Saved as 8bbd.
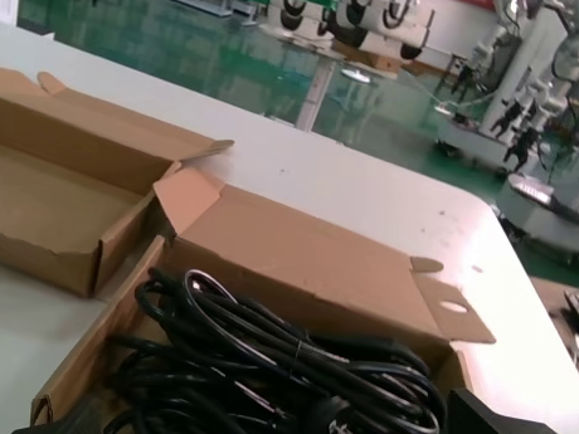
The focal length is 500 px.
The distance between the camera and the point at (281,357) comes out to 0.28 m.
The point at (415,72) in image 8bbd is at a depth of 4.34 m.
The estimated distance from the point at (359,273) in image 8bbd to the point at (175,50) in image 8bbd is 3.26 m.
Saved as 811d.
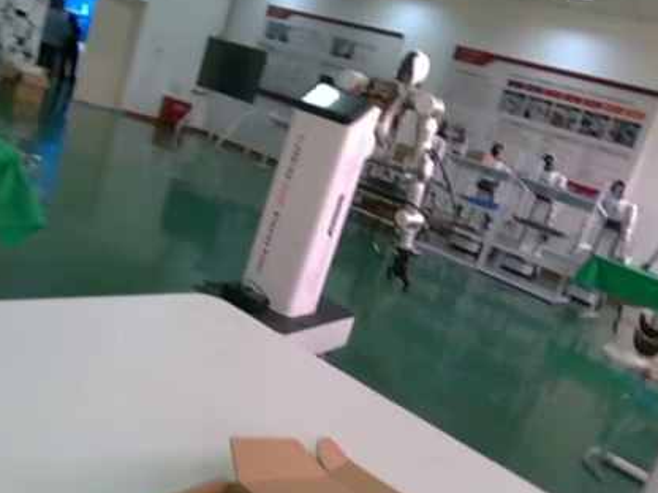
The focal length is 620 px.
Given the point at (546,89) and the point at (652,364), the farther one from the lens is the point at (546,89).
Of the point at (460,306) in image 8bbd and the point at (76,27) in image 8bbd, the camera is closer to the point at (460,306) in image 8bbd.
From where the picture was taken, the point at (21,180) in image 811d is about 1.85 m away.
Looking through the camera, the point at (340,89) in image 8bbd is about 3.51 m away.
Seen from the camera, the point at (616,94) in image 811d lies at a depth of 4.40 m.
